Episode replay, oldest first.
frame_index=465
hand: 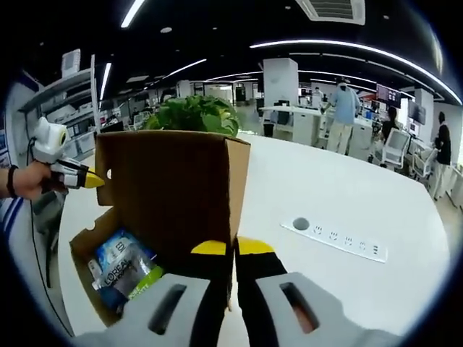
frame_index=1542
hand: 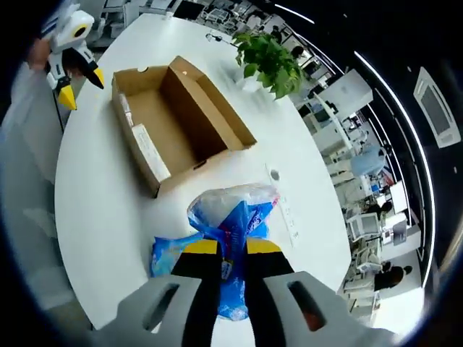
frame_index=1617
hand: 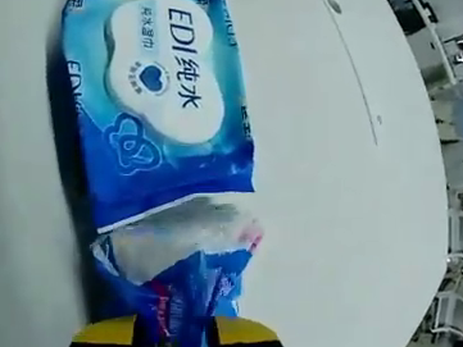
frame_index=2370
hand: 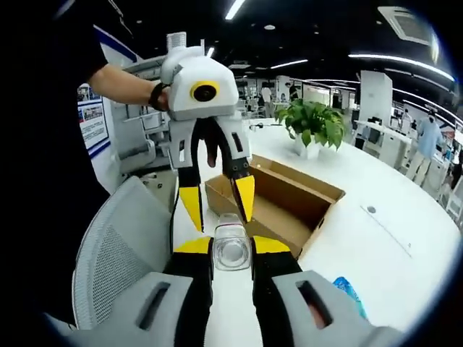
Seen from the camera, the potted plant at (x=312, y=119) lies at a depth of 58.0 cm.
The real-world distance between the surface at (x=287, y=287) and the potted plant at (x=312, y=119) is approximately 68.6 cm.
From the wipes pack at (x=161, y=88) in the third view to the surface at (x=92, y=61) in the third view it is 4.3 cm.
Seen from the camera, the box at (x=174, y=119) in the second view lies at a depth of 35.4 cm.
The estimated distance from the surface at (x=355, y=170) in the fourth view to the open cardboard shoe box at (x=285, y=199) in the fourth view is 48.8 cm.
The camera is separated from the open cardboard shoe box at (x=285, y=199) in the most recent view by 40.2 cm.
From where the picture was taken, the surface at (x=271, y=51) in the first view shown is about 364.7 cm away.
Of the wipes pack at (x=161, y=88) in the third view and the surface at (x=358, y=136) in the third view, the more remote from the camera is the surface at (x=358, y=136) in the third view.
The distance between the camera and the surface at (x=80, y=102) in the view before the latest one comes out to 11.6 cm.
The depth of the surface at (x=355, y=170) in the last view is 56.6 cm.
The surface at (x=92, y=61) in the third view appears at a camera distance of 12.5 cm.
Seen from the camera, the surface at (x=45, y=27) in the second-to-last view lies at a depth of 14.0 cm.
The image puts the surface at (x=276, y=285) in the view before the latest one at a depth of 21.9 cm.
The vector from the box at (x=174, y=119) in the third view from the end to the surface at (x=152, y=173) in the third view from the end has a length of 20.9 cm.
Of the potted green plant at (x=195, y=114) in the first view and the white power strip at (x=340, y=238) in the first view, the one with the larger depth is the potted green plant.
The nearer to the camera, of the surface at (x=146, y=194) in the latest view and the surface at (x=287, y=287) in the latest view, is the surface at (x=287, y=287) in the latest view.
